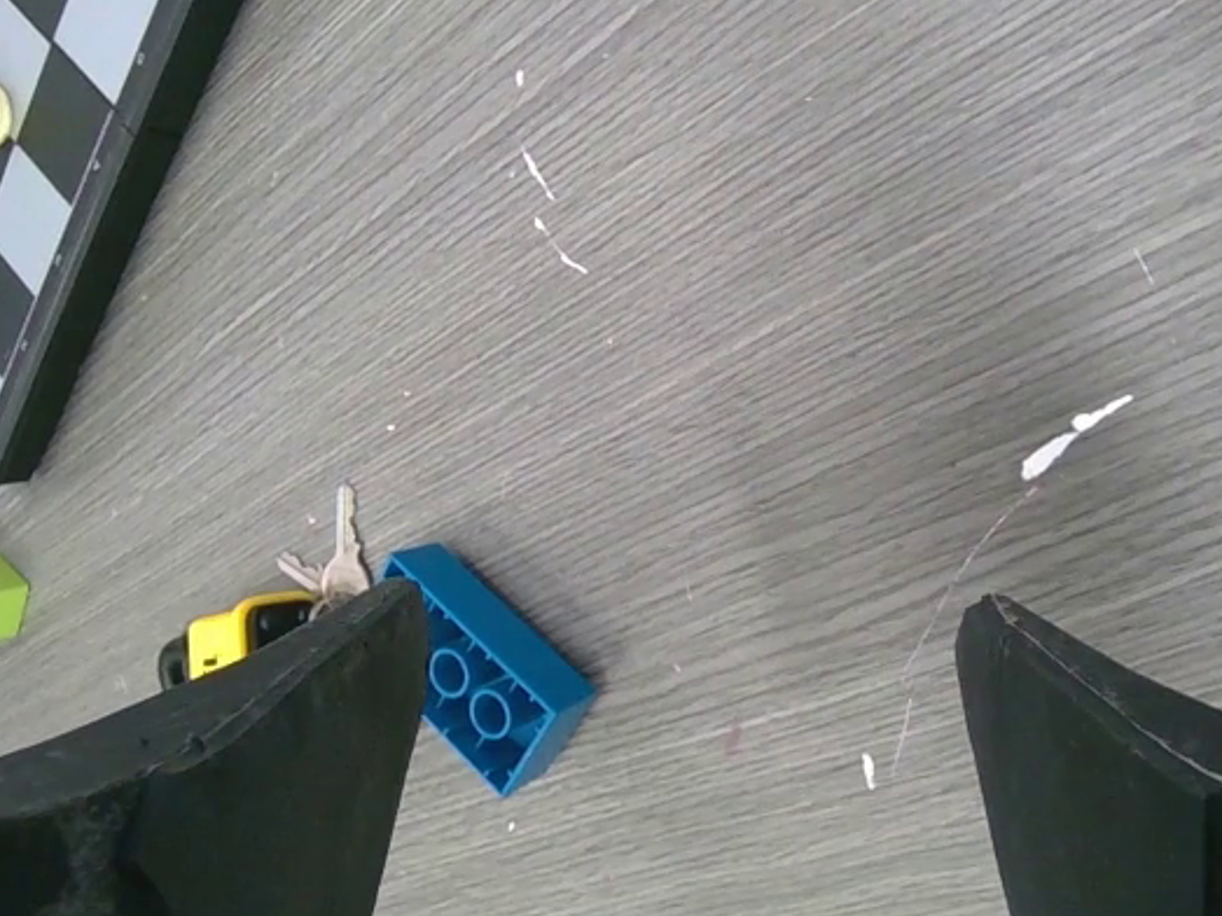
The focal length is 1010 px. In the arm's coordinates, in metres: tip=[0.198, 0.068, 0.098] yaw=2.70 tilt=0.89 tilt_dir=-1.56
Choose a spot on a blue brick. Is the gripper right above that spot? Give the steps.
Blue brick: at (510, 697)
Where the gripper would land: (888, 538)
Gap right in the picture: about -0.091 m
Gap up in the picture: about -0.044 m
Picture right, in the arm's axes = (cos(yaw), sin(yaw)) = (cos(2.70), sin(2.70)) = (-0.904, 0.427)
Picture up, in the arm's axes = (-sin(yaw), cos(yaw)) = (-0.427, -0.904)
Move = gap right * picture right + gap up * picture up = -0.091 * (-0.904, 0.427) + (-0.044) * (-0.427, -0.904) = (0.101, 0.001) m
Target = tip + move = (0.198, 0.068) + (0.101, 0.001) = (0.299, 0.069) m
Length of the move = sqrt(0.101^2 + 0.001^2) = 0.101 m
Lined up (within 0.02 m)? 0.101 >= 0.02, so no
